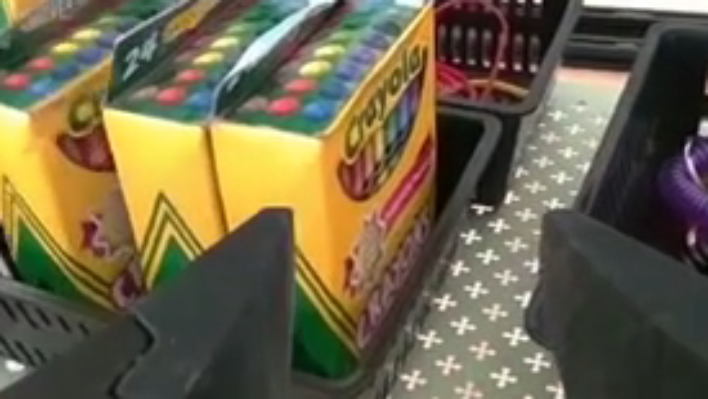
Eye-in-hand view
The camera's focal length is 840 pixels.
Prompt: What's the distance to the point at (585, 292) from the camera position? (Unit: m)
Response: Approximately 0.091 m.

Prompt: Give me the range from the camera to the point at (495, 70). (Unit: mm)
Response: Approximately 354 mm.

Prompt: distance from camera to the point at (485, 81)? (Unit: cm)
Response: Approximately 35.9 cm.

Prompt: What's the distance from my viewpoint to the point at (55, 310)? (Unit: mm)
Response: Approximately 217 mm.

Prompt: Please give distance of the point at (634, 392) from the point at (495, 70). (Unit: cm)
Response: Approximately 28.4 cm.

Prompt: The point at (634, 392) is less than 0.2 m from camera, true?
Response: Yes.

